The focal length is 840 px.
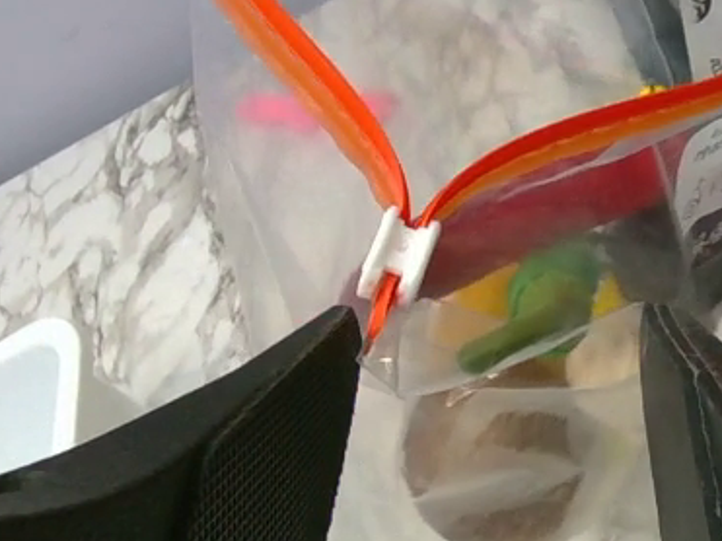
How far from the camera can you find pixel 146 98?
938 mm

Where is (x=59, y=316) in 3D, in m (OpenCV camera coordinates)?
(-0.245, 0.036, 0.775)

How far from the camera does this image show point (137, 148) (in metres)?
0.848

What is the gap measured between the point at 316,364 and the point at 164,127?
0.753 m

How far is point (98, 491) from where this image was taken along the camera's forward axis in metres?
0.077

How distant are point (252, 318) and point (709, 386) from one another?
0.517m

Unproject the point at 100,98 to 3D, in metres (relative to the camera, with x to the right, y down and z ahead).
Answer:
(-0.263, -0.181, 0.938)

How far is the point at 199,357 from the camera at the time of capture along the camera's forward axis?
64.7 centimetres

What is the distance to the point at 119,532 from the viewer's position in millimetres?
70

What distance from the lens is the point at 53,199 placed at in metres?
0.885

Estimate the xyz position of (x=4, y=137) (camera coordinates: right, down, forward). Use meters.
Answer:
(-0.366, -0.143, 0.973)

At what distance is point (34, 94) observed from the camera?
3.055ft

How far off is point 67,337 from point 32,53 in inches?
19.84

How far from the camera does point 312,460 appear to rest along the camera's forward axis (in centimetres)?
12.2

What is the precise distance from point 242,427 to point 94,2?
83.1 cm

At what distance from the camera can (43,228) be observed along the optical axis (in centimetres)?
86.7

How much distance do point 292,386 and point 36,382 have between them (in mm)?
446
